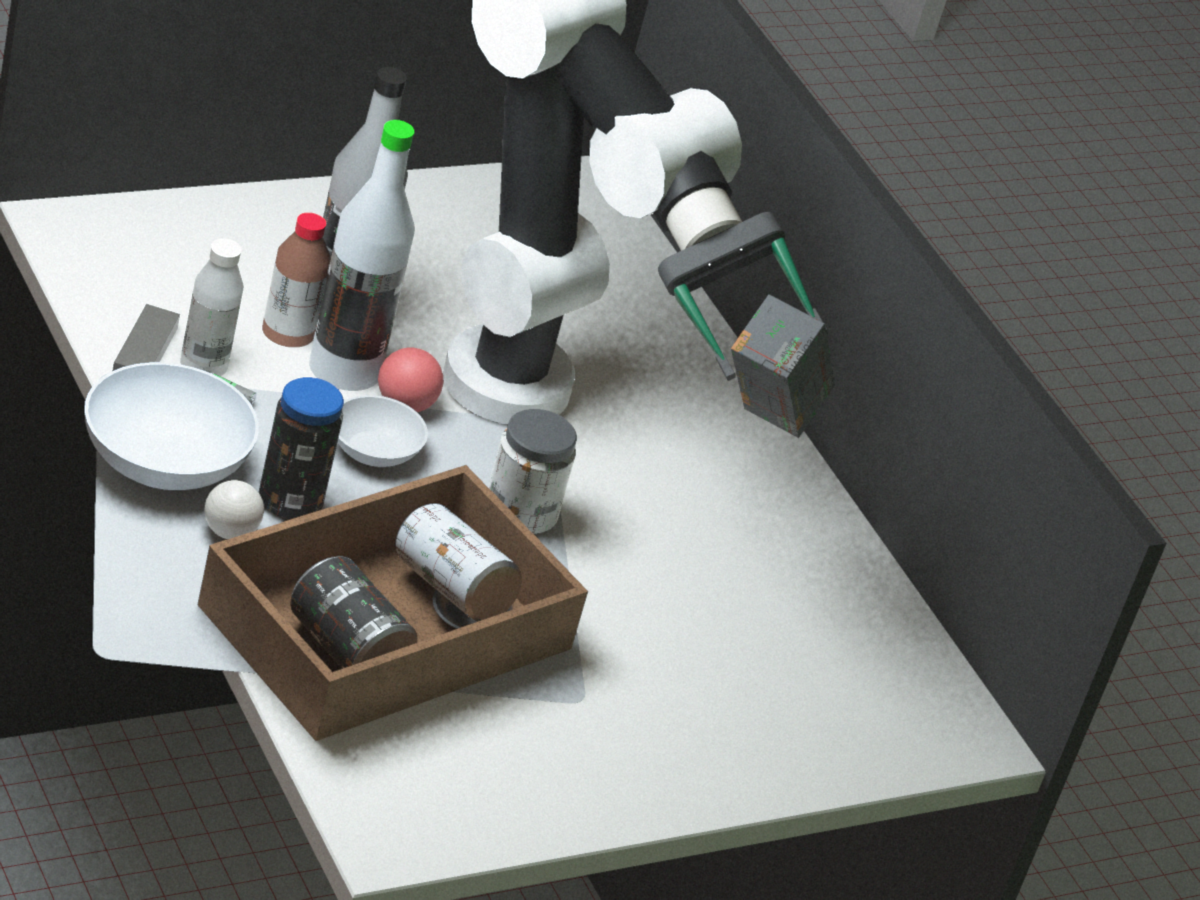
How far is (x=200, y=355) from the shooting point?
11.684 ft

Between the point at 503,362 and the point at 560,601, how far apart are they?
38.2cm

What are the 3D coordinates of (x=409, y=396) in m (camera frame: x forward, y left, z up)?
(3.568, 0.193, 0.054)

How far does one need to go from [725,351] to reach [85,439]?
0.752 meters

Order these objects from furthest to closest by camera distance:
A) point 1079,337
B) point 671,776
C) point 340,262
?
1. point 1079,337
2. point 340,262
3. point 671,776

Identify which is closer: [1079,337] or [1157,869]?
[1157,869]

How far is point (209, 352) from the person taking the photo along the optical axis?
3.558m

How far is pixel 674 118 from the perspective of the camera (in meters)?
3.446

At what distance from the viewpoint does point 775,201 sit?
12.257 feet

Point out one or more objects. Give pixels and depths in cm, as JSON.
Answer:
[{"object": "bowl", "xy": [381, 431], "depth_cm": 356.7}, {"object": "bottle", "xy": [298, 284], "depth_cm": 360.0}]

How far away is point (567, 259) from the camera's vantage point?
139.78 inches

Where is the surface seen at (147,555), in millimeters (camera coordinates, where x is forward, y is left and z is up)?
(3351, 430, -100)

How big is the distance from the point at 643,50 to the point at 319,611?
3.180 feet

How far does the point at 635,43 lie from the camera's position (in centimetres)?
396.9

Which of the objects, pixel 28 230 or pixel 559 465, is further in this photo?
pixel 28 230

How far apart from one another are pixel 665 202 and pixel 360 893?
77.3 cm

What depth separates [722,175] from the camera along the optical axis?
11.320 feet

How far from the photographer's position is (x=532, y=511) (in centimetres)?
347.4
